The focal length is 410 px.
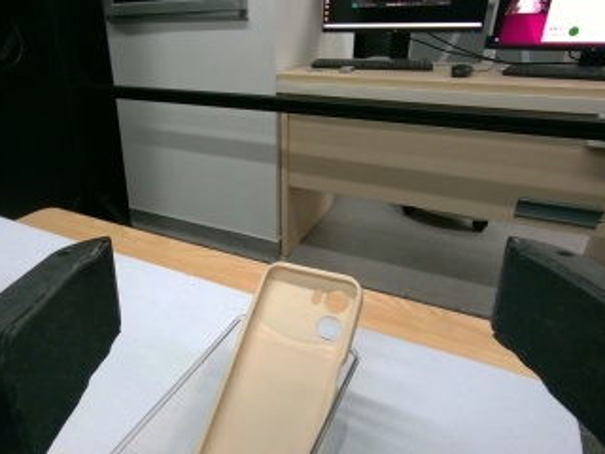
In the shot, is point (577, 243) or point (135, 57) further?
point (577, 243)

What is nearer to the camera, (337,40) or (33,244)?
(33,244)

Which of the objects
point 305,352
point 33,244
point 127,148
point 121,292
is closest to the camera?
point 305,352

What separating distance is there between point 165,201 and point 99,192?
0.345 meters

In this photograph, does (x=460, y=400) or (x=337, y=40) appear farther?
(x=337, y=40)

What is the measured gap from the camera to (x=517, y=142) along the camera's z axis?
1.245 meters

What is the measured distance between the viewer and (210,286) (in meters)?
0.483

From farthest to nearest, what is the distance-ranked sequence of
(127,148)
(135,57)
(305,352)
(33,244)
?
1. (127,148)
2. (135,57)
3. (33,244)
4. (305,352)

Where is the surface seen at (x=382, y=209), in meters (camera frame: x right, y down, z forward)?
(0.420, -0.095, 2.220)

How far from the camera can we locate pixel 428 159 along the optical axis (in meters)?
1.368

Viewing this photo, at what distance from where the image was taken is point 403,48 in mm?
1694

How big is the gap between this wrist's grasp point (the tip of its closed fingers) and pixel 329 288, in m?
0.211

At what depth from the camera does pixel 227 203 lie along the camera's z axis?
5.725 ft

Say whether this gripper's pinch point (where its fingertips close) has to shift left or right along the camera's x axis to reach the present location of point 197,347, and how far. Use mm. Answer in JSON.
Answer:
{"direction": "left", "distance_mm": 101}

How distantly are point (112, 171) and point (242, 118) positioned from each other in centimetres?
55.4

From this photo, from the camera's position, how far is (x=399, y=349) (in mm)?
401

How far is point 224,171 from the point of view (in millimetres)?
1677

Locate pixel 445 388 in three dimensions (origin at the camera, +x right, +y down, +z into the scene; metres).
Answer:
(0.120, 0.138, 0.360)

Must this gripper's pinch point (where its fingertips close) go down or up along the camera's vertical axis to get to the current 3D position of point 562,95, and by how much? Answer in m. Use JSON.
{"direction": "up", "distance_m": 0.345}

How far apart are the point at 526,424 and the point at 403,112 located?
809 millimetres

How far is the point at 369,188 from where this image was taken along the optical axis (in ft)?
4.901

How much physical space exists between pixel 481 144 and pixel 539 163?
6.55 inches

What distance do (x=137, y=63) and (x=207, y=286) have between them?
4.739 feet

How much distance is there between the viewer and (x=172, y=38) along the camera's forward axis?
1491 mm

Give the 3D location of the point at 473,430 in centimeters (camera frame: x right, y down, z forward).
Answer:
(12.9, 15.5, 32.3)

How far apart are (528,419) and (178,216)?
174.8 centimetres

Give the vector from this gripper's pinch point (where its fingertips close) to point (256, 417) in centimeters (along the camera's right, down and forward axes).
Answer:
(-3.1, 12.4, 16.6)
